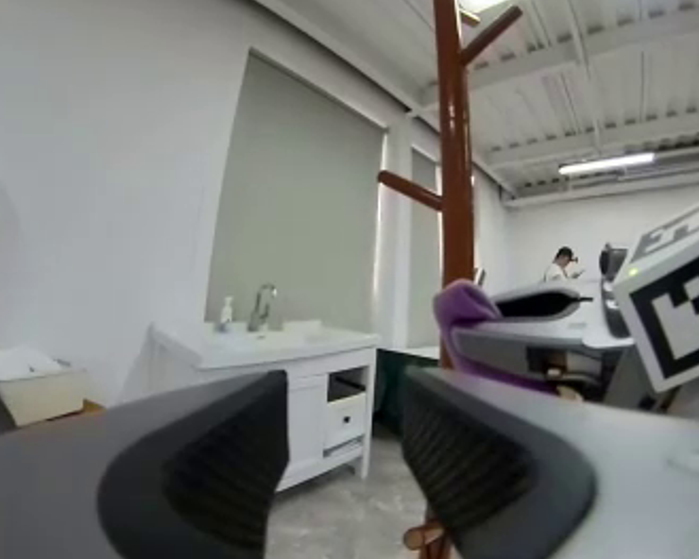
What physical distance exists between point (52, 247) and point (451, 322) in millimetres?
1438

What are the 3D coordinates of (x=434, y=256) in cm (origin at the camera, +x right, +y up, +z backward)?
(85.5, 22.3, -315.9)

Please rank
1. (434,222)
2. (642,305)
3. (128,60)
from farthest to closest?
(434,222) > (128,60) > (642,305)

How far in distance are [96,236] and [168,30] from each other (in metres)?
1.088

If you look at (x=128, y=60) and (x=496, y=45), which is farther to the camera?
(x=496, y=45)

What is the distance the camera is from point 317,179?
202.4 centimetres

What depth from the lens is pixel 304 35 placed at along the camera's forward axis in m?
1.823

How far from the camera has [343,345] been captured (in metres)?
1.482

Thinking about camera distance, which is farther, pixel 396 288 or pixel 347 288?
pixel 396 288

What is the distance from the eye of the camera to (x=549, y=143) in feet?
10.194

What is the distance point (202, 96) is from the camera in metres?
1.371

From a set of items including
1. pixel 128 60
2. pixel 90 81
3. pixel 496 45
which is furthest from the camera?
pixel 496 45

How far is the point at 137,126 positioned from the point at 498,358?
159.7cm

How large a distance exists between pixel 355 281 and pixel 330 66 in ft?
5.306

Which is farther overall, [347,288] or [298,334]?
[347,288]

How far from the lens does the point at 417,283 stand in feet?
9.533

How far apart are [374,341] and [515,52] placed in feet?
7.496

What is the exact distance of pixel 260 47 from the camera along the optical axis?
158.0 cm

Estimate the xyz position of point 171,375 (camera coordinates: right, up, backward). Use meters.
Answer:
(-0.669, -0.382, -1.134)

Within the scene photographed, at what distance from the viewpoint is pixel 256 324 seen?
5.265 ft

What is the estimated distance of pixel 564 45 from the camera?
64.38 inches

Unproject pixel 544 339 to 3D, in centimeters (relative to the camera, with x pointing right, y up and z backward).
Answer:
(11.4, -3.8, -17.4)

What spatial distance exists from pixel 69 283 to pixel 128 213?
1.246 ft
